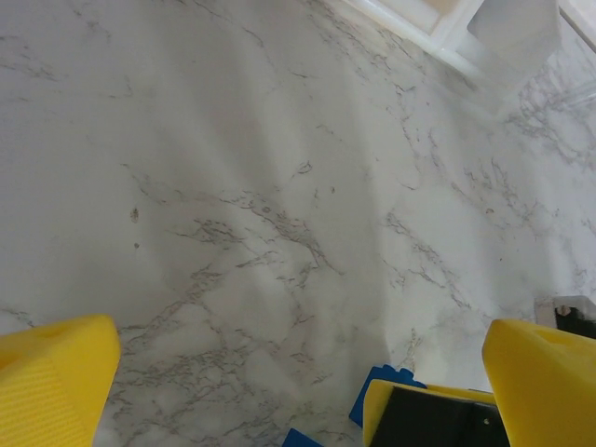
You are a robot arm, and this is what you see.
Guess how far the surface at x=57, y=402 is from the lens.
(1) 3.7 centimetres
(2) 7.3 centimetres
2

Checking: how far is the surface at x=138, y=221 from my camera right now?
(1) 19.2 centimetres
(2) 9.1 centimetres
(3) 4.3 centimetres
1

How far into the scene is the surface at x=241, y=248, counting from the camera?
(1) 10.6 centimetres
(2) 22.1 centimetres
2

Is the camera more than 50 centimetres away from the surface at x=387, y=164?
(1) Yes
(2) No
2

